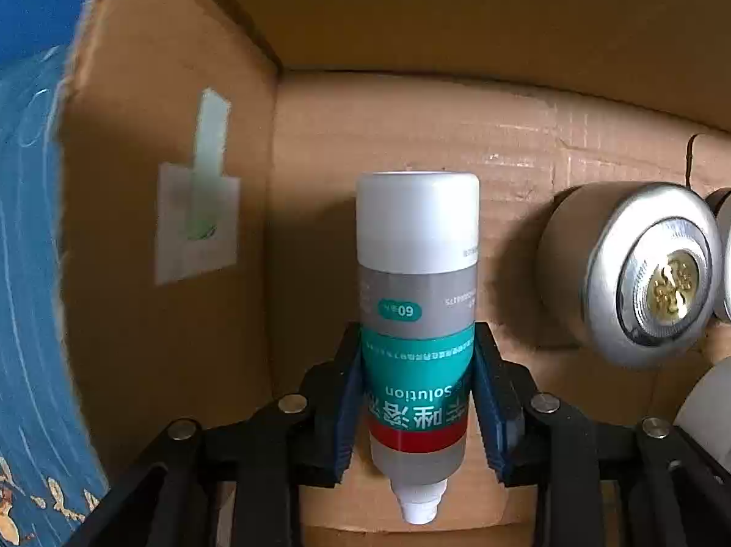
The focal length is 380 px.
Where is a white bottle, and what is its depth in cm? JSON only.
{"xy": [417, 220], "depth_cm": 8.0}
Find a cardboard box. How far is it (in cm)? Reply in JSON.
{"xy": [512, 19], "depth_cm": 9.6}
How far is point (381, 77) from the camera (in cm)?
13.8
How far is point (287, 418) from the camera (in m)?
0.07
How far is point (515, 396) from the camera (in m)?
0.08
